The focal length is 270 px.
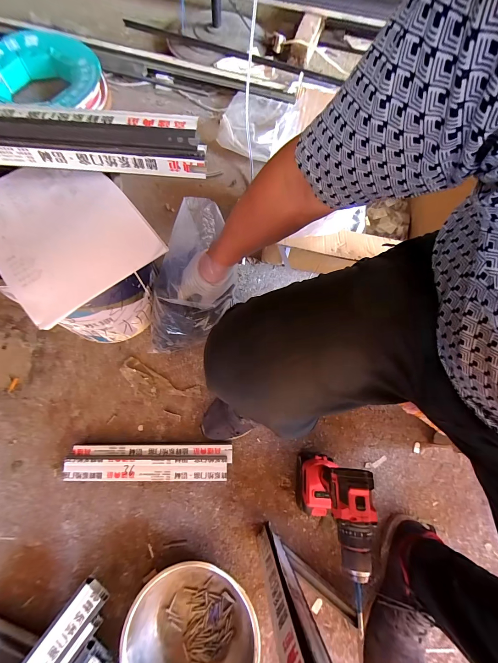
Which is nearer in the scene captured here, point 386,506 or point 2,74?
point 386,506

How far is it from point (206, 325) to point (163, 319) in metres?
0.097

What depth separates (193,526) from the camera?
57.8 cm

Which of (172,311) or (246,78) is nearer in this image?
(172,311)

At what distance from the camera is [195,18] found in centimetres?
111.0

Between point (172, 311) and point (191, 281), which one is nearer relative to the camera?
point (191, 281)

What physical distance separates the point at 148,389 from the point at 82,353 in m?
0.198

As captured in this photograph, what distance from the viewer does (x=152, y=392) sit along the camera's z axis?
0.662m

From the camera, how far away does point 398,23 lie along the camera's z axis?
0.174m

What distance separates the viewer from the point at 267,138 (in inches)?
36.73

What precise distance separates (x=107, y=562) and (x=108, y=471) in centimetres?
17.7

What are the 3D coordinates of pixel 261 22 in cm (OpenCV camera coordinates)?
(4.5, -128.7, 117.5)

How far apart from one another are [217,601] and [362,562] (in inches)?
13.56

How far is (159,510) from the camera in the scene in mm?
585

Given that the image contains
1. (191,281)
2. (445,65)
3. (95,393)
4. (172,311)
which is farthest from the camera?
(95,393)

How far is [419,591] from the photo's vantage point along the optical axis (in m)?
0.444

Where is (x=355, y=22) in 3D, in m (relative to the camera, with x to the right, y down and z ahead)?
(0.430, -1.264, 1.164)

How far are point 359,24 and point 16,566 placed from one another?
2.071 m

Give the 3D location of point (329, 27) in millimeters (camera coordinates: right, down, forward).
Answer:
(329, -1264, 1182)

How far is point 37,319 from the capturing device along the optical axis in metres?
0.363

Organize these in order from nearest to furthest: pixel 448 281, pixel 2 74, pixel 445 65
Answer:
pixel 445 65 → pixel 448 281 → pixel 2 74

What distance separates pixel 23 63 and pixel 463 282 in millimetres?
1431

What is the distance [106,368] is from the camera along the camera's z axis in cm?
67.3
